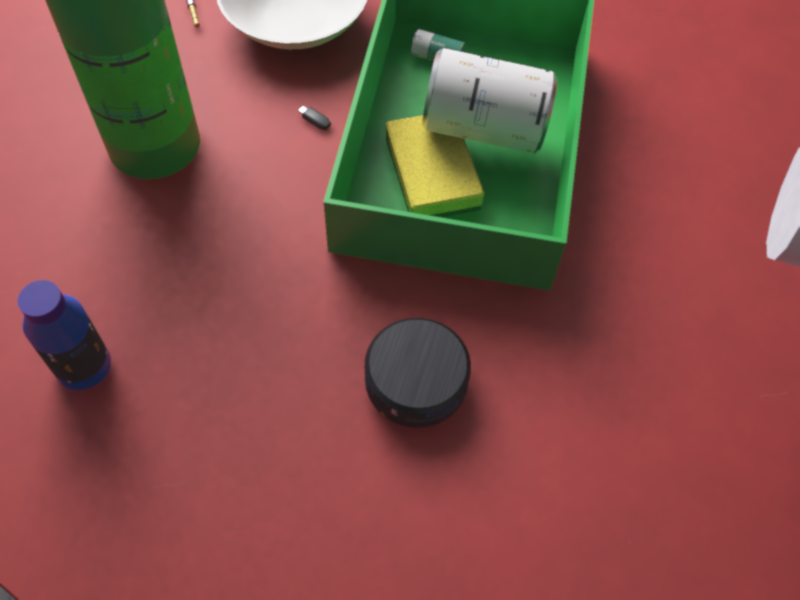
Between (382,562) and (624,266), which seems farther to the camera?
(624,266)

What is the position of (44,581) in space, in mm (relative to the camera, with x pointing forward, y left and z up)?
(642, 258, -204)

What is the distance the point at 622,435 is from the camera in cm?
70.9

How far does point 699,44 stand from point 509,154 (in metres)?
0.261

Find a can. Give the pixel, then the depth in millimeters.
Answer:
(489, 101), 768 millimeters

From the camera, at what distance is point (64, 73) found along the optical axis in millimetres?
890

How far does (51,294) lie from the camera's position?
63.6cm

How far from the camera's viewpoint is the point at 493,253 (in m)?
0.743

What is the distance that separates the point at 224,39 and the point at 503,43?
290 mm

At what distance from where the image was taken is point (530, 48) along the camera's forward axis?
919 millimetres

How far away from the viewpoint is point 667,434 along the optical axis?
2.332ft

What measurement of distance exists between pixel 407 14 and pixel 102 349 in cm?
47.0

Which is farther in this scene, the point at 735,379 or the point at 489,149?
the point at 489,149

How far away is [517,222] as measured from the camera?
0.808 m

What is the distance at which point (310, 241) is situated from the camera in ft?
2.611

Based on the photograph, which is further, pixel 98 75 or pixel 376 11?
pixel 376 11

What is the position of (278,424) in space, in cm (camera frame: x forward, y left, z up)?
(70.7, 9.7, -10.0)

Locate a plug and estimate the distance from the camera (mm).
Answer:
(315, 118), 857 mm

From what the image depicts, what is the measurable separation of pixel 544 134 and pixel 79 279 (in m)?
0.426
